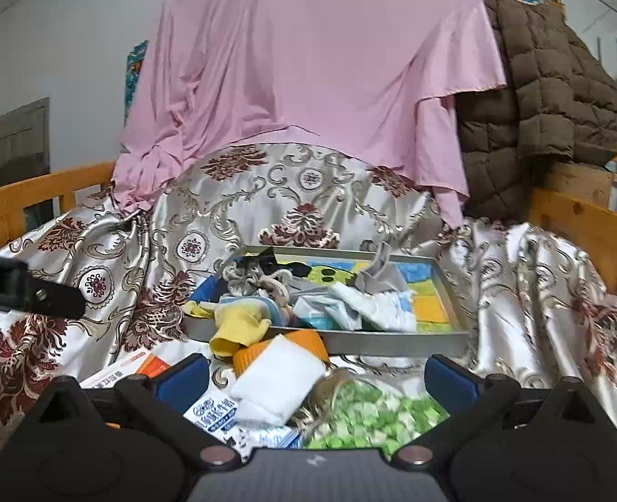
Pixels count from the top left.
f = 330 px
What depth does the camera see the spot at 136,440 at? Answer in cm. The spot at 136,440 sits about 5.2 centimetres away.
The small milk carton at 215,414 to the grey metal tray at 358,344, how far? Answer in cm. About 17.7 centimetres apart.
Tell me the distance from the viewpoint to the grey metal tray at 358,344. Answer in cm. The camera is 36.5 centimetres from the grey metal tray at 358,344.
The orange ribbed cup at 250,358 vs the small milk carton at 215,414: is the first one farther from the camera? yes
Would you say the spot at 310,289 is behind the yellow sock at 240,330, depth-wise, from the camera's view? yes
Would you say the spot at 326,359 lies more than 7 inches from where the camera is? yes
